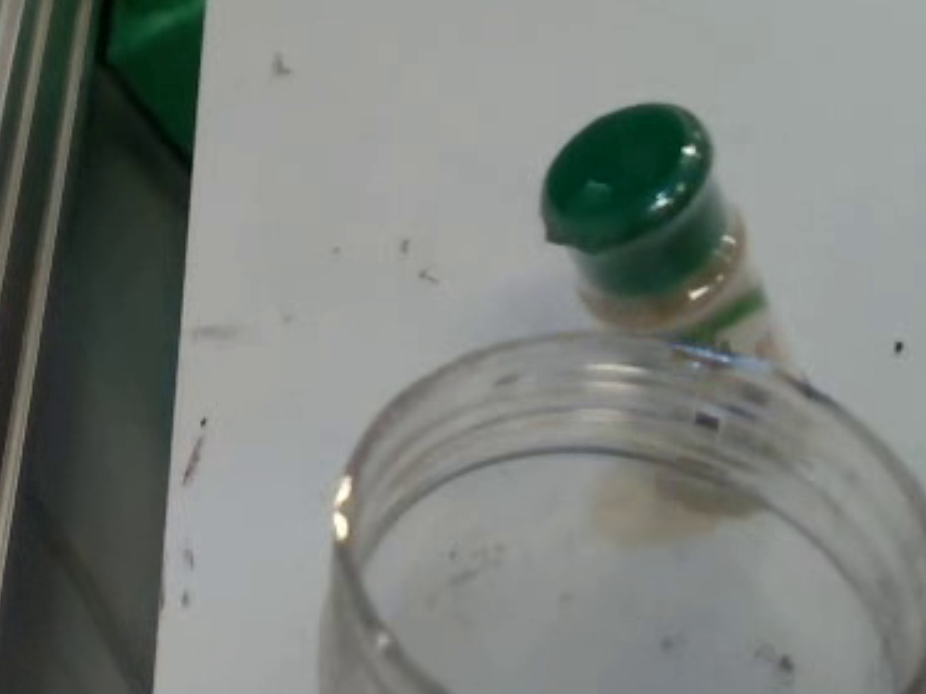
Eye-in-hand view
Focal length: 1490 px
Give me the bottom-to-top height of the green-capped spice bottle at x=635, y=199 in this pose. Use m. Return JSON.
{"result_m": 0.104}

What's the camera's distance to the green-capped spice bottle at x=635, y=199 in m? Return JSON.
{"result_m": 0.313}

